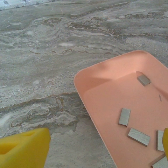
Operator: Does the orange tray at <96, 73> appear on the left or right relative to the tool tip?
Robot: left
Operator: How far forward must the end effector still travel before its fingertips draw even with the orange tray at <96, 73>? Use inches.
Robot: about 5.2in
